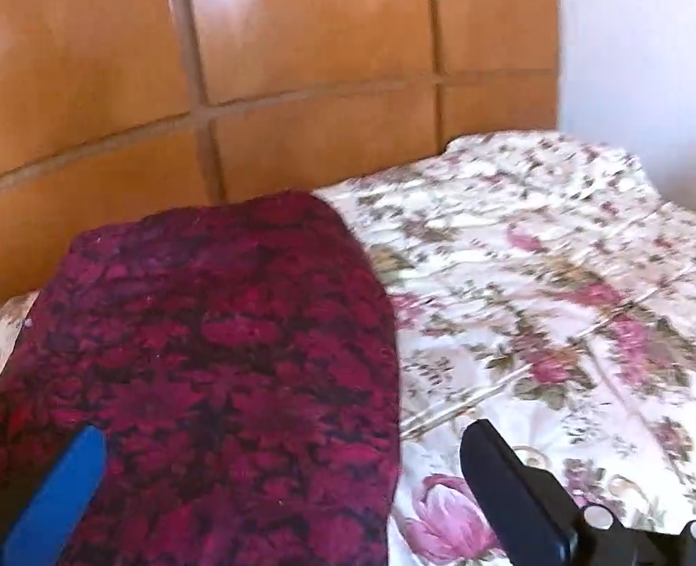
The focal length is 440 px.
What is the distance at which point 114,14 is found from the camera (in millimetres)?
374

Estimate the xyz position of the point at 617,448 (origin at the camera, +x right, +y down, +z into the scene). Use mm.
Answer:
(191, 108, 244)

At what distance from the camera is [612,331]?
1.144 ft

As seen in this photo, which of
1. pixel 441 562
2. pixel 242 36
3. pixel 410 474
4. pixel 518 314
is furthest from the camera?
pixel 242 36

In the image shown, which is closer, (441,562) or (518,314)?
(441,562)

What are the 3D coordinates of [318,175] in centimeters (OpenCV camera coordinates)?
(-4.2, -16.2, 64.3)

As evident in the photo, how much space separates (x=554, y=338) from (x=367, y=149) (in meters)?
0.44

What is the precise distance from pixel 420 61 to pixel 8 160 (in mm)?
619

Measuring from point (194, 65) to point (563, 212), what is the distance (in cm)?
51.7

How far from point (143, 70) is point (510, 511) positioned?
532 millimetres

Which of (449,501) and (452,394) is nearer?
(449,501)

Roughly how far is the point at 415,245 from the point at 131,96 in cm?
37.0

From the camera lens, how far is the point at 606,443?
0.817ft

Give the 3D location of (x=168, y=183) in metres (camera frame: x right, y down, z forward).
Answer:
(-0.225, -0.130, 0.513)

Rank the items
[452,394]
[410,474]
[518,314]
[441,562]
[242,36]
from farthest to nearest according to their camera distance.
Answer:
[242,36] > [518,314] > [452,394] > [410,474] > [441,562]

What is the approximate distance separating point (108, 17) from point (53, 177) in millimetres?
202

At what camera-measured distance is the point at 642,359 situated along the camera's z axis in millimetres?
315

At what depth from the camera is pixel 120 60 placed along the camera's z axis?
406mm

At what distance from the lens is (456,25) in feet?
2.16

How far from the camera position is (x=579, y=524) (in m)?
0.07

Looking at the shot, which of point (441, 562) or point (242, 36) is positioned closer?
point (441, 562)

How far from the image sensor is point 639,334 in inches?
13.52

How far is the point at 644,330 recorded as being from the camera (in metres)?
0.35
